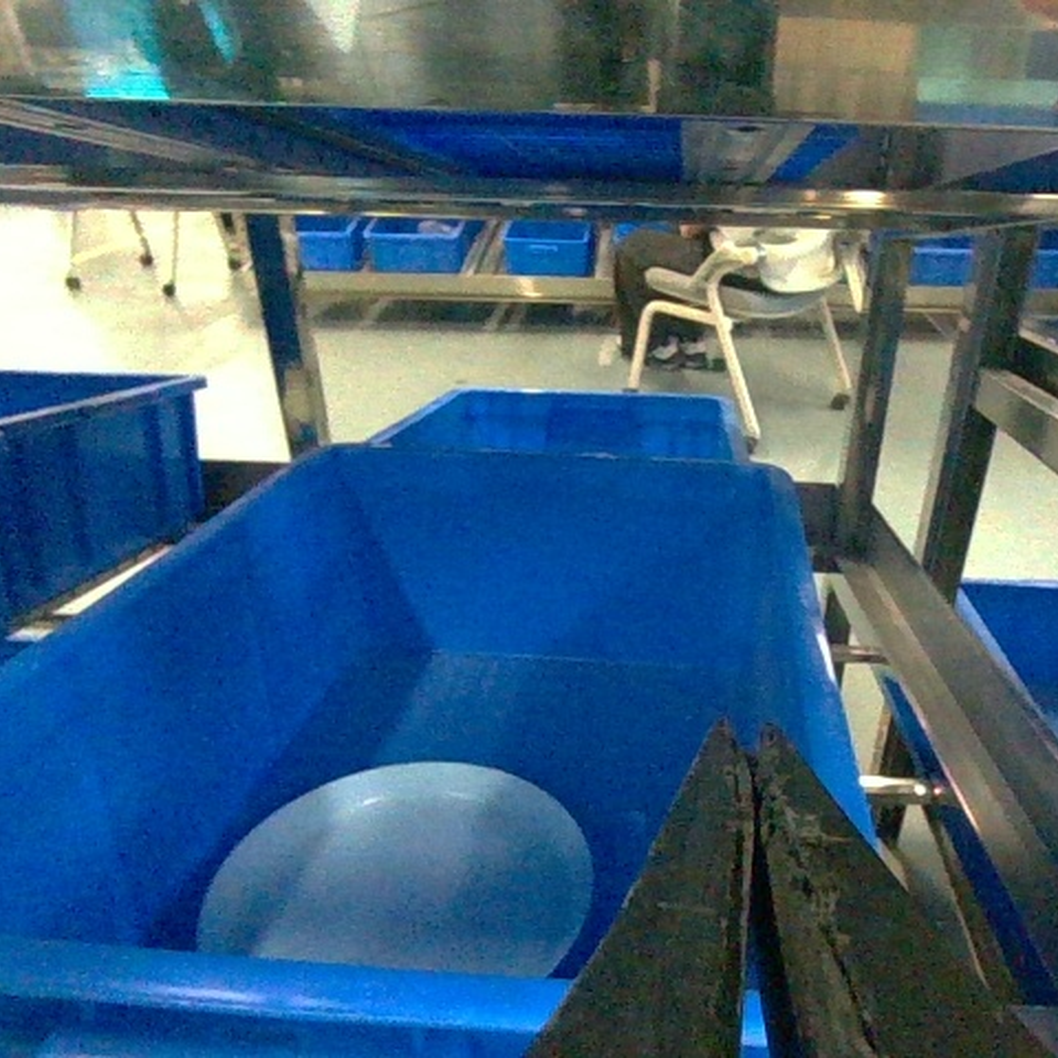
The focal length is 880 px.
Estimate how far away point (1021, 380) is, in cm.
91.9
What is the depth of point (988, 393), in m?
0.942
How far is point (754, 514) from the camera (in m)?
0.623
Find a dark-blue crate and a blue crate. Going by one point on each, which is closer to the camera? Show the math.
Dark-blue crate: at (100, 472), depth: about 88.6 cm
Blue crate: at (477, 419), depth: about 104.6 cm
Compare the depths: 88.6 < 104.6
Answer: dark-blue crate
